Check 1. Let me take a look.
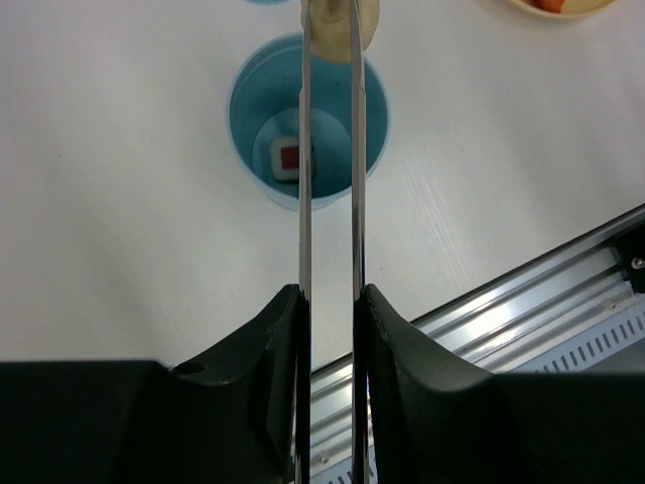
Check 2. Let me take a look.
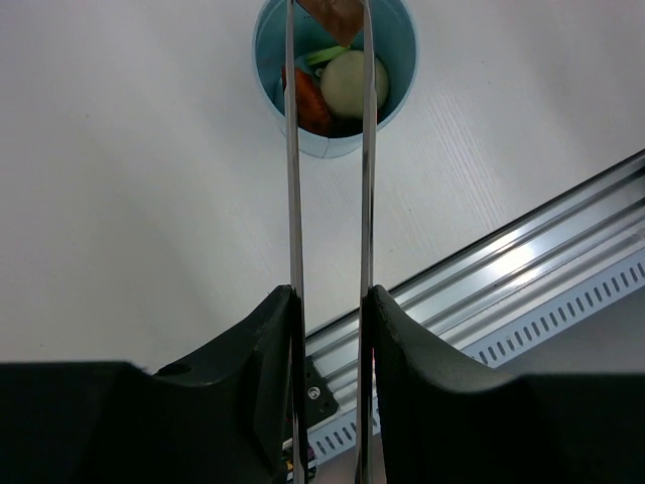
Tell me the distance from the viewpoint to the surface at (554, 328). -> Approximately 43.7 cm
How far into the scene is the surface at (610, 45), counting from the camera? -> Approximately 39.8 cm
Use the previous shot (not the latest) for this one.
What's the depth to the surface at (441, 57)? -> Approximately 40.8 cm
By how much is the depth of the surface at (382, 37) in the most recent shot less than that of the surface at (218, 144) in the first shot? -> 9.3 cm
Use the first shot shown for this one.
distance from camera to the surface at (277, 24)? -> Approximately 39.3 cm
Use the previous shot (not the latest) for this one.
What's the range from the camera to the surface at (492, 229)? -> Approximately 41.9 cm
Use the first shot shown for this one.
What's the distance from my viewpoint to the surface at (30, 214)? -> Approximately 37.8 cm
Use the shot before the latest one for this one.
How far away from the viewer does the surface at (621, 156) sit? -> Approximately 42.8 cm
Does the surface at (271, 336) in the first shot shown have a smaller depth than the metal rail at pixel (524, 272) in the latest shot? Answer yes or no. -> Yes
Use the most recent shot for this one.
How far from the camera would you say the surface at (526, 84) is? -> Approximately 40.0 cm
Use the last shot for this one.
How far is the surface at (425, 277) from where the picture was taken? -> Approximately 42.3 cm
